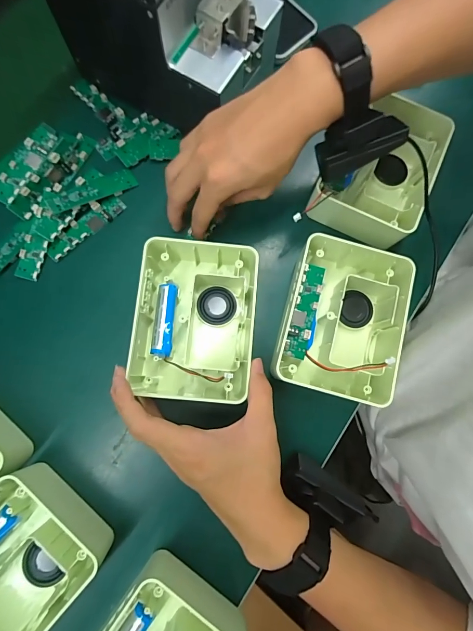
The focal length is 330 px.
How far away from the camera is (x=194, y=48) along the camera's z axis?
11.77 inches

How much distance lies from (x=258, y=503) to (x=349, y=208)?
0.27 metres

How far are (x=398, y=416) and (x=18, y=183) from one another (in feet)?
1.50

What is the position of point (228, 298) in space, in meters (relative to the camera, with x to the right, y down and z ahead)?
(-0.008, -0.017, 0.334)

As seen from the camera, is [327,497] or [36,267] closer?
[327,497]

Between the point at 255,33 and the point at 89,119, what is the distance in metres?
0.20

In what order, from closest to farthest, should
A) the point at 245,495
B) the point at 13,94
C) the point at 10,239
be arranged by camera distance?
the point at 245,495, the point at 10,239, the point at 13,94

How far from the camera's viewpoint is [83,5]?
31.1cm

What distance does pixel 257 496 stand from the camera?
0.25 m

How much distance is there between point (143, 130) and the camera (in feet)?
1.19

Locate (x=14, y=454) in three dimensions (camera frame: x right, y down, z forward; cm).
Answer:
(-19.7, 12.3, 29.1)

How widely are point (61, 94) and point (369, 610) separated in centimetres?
56.7

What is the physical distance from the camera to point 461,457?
9.25 inches

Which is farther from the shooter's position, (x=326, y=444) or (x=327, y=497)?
(x=326, y=444)

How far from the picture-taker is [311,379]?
332 millimetres

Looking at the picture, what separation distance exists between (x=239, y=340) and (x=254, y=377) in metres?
0.05

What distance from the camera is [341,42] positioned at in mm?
236

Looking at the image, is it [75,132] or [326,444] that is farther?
[75,132]

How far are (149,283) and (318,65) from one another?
0.22m

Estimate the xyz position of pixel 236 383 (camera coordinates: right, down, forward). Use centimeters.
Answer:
(0.0, 6.8, 32.8)

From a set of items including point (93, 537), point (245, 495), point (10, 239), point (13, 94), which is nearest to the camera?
point (245, 495)

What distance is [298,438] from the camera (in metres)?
0.32

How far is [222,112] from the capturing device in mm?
279
